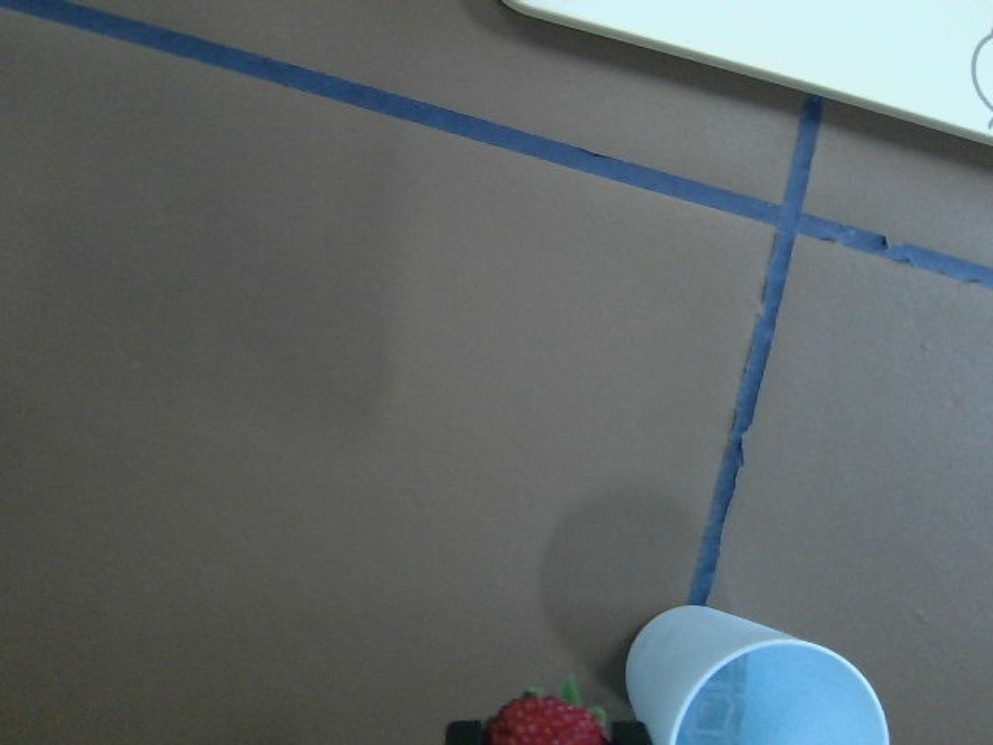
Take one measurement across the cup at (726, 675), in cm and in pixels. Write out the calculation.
True span: about 8.8 cm
Opposite edges: (627, 675), (860, 675)
Apparent span = 860 - 627 = 233 px
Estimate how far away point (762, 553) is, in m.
0.326
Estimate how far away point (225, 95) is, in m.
0.306
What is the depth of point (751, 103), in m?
0.333
